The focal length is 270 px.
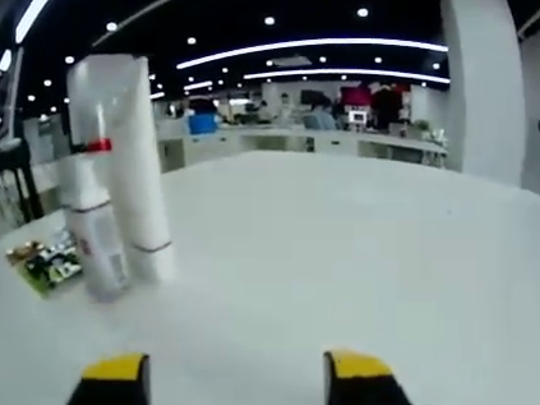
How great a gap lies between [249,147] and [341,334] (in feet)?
8.914

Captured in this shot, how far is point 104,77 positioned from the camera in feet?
10.765

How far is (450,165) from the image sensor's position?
217.5 cm

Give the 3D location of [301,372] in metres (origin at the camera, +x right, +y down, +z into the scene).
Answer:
(0.022, 0.098, 0.133)

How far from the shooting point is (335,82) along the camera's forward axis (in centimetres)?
471.9

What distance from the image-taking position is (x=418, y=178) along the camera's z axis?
0.724 m

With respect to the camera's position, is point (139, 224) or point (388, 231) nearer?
point (139, 224)

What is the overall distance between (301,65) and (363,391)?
5405mm

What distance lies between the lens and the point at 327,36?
12.184 ft

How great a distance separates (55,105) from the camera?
11.123 ft

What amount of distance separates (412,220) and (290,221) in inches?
8.05

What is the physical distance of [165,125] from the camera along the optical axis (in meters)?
3.203

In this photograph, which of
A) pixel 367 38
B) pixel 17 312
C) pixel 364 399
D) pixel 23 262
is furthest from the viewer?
pixel 367 38

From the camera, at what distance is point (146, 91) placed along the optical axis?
177 millimetres

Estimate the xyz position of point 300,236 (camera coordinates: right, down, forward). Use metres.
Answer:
(0.038, 0.042, 0.327)

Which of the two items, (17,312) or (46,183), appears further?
(46,183)

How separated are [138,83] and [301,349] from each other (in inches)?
8.68

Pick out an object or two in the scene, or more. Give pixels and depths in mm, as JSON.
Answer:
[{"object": "tall white tube", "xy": [138, 170], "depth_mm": 190}]
